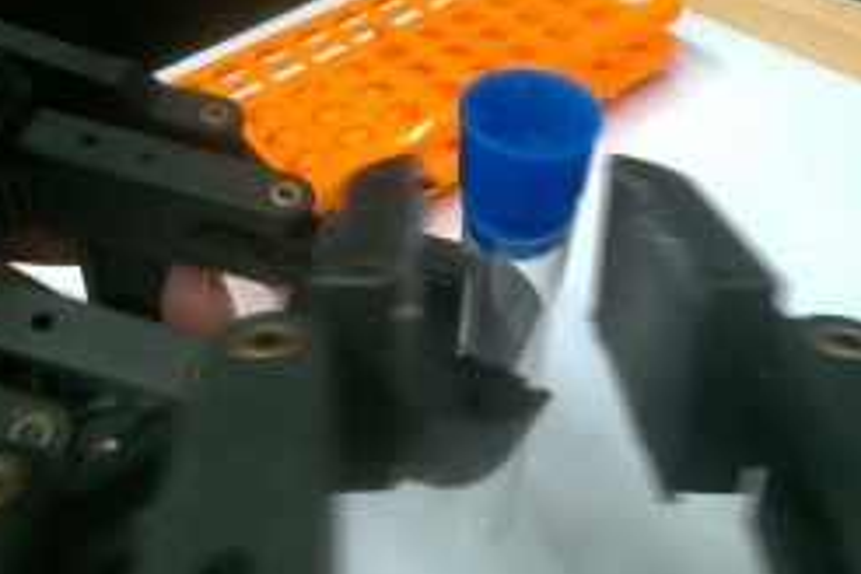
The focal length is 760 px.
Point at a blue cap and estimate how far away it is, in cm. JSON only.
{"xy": [526, 110], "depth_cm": 6.9}
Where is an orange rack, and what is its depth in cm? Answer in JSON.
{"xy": [348, 85], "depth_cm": 34.5}
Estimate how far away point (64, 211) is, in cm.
10.8
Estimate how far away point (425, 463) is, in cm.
9.0
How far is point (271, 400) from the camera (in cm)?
7.7
